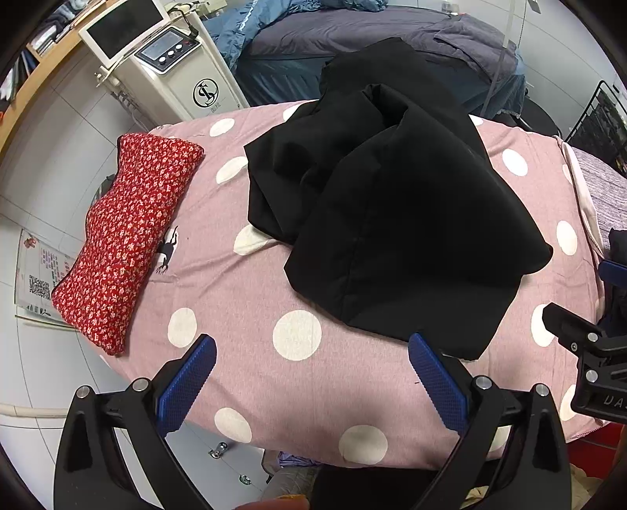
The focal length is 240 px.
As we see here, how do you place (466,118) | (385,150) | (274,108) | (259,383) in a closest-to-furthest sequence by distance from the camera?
(385,150), (466,118), (259,383), (274,108)

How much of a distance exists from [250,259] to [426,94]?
1.106ft

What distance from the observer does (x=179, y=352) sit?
1.115ft

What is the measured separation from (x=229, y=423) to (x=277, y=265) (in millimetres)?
262

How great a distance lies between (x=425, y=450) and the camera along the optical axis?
22.9 cm

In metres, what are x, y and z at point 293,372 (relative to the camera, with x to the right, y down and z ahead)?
(-0.026, 0.149, 0.303)

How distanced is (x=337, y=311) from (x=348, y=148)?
0.181m

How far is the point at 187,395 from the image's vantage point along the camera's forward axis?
7.6 cm

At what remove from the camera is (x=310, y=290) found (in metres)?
0.288

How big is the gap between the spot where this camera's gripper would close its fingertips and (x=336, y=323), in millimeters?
191

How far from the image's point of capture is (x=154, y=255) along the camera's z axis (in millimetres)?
400

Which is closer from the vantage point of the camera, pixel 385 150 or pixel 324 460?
pixel 385 150

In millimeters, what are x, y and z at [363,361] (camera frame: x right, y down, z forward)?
(67, 128, 290)

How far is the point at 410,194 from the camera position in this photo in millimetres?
173

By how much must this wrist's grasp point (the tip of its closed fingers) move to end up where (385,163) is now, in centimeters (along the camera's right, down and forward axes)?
(5.2, -10.7, 2.6)

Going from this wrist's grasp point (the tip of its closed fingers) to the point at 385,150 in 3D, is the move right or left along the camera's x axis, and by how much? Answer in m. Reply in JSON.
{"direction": "right", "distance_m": 0.052}

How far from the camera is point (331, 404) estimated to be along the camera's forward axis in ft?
0.918

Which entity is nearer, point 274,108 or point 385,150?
point 385,150

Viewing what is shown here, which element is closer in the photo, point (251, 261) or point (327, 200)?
point (327, 200)

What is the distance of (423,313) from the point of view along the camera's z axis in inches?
10.76

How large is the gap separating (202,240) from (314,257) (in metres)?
0.250

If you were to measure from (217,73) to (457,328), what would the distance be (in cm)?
117.9

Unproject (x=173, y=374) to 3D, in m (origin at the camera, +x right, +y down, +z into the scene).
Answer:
(-0.053, 0.043, 0.074)

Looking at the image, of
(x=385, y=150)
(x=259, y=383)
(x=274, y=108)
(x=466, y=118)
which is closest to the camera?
(x=385, y=150)

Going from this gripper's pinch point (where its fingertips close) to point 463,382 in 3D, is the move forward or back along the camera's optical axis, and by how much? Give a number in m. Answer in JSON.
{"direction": "back", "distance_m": 0.063}

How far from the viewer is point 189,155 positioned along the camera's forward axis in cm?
42.6

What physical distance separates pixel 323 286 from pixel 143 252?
342 mm
